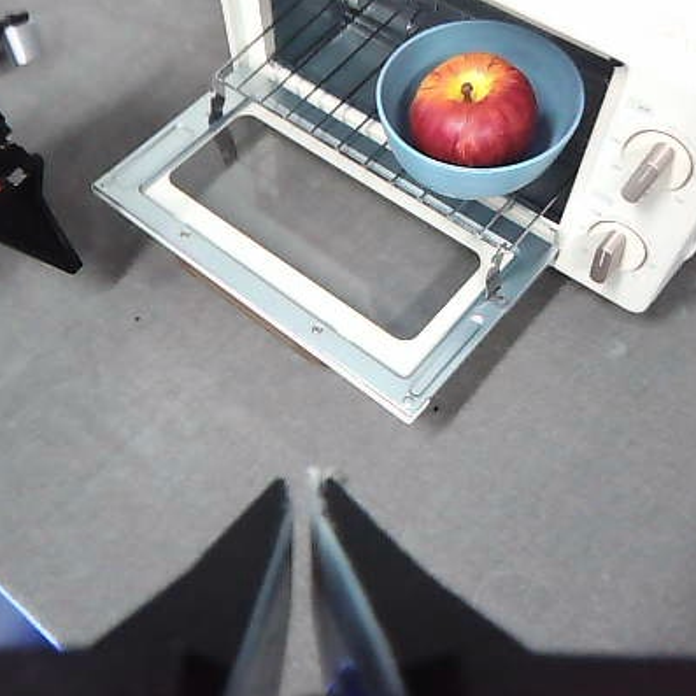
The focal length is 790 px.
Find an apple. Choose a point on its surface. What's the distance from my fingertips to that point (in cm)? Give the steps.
Where the fingertips would meet: pixel (306, 497), depth ≈ 13.4 cm
Apple: pixel (472, 111), depth ≈ 44.8 cm
Forward = object depth − fingertip depth = 44.8 − 13.4 = 31.4 cm
Right of the fingertips ≈ 9.4 cm
Down from the fingertips ≈ -15.8 cm
Total distance = √(forward² + right² + down²) = √(31.4² + 9.4² + (-15.8)²) = 36.4 cm
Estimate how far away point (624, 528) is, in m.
0.474
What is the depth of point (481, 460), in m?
0.502
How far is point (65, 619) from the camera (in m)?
0.463
